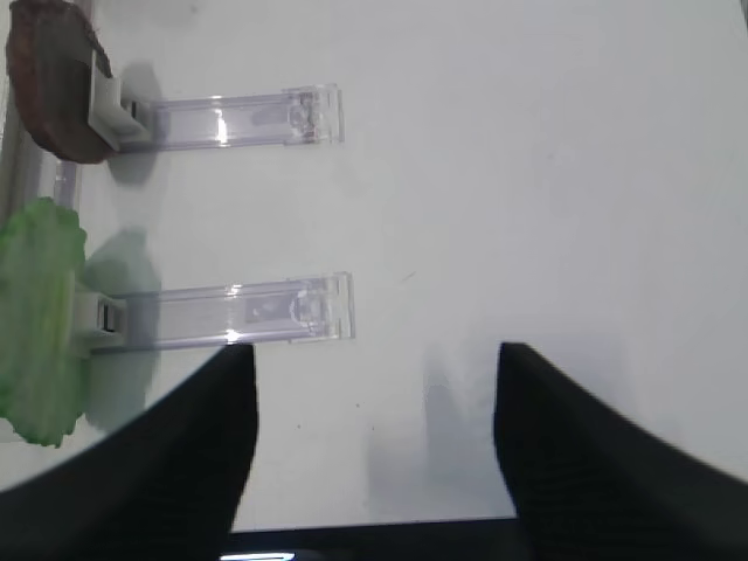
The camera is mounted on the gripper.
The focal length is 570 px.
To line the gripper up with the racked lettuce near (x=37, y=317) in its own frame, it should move 155 millimetres to the left and 52 millimetres down.
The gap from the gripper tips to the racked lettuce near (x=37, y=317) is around 210 millimetres.
